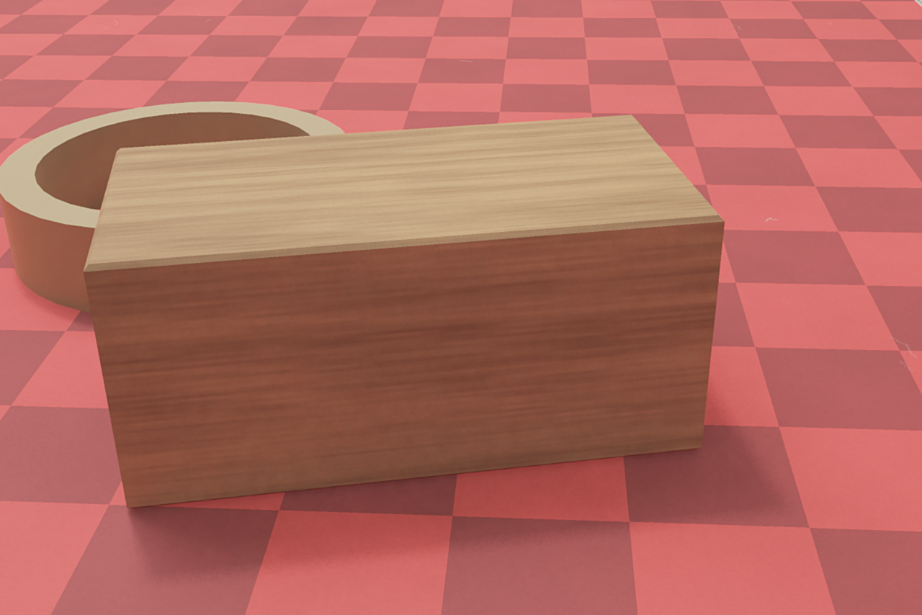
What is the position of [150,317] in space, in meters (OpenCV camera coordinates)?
(-0.054, 0.002, 0.206)

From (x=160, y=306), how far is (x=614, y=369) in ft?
0.28

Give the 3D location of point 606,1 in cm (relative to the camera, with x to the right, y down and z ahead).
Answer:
(7.0, -14.7, 56.6)

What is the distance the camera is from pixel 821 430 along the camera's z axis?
24.6 cm

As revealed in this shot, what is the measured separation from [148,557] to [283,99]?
26.0cm

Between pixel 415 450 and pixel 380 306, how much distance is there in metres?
0.03

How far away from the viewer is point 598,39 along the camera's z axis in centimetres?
50.8

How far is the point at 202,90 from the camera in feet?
1.49

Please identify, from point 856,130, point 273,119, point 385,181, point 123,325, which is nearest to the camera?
point 123,325

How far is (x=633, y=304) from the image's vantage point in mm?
221

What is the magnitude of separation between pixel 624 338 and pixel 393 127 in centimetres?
20.9

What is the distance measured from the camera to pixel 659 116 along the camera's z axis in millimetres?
420

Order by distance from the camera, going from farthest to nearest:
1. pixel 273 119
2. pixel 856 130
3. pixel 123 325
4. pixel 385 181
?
pixel 856 130
pixel 273 119
pixel 385 181
pixel 123 325

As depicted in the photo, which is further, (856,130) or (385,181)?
(856,130)

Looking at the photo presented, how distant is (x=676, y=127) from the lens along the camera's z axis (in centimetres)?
41.0

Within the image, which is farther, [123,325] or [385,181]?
[385,181]

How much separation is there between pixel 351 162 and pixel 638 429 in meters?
0.08

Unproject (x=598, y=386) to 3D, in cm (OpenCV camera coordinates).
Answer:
(2.7, 1.5, 22.8)

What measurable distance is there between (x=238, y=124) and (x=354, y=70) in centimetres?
12.5

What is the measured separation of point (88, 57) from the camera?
1.622ft

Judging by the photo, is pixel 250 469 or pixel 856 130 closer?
pixel 250 469

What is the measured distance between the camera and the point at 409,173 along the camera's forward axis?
0.23 m

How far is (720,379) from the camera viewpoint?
0.26 meters
